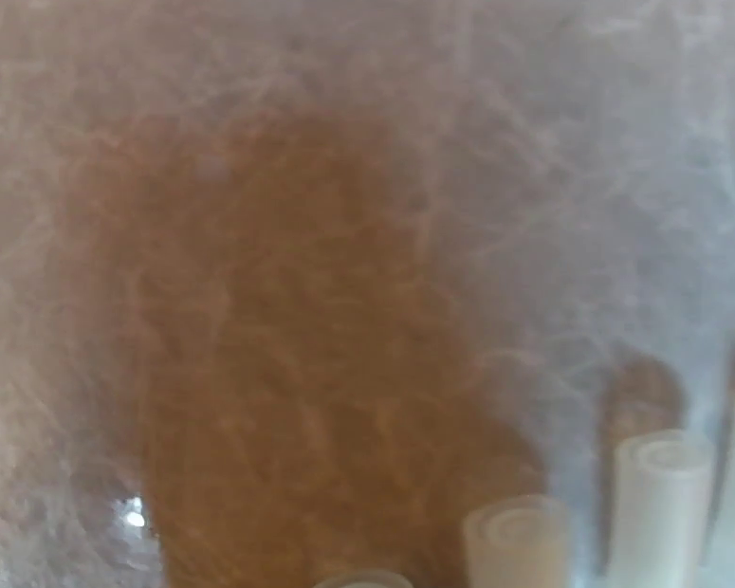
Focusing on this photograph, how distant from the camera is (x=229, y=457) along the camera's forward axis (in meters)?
0.08

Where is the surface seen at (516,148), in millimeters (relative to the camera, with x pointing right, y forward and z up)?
(20, 81, 19)

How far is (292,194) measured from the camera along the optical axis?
7.9 centimetres

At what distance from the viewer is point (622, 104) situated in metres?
0.08

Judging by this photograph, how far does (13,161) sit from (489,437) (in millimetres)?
76

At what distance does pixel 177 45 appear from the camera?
7.4 cm

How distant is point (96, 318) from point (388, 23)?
0.05 metres

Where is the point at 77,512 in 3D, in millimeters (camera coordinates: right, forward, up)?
(-43, 84, -32)

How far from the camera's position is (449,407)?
0.09 meters

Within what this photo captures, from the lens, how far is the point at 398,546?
89mm

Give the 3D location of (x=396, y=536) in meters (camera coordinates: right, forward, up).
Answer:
(0.004, 0.089, -0.035)

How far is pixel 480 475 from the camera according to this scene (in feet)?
0.29

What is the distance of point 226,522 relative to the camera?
8.6 cm

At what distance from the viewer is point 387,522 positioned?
0.290ft

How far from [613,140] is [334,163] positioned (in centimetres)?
3.8

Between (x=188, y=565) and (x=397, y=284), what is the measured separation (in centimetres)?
5.2

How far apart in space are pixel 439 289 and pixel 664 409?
41mm

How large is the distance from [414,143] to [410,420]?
37mm
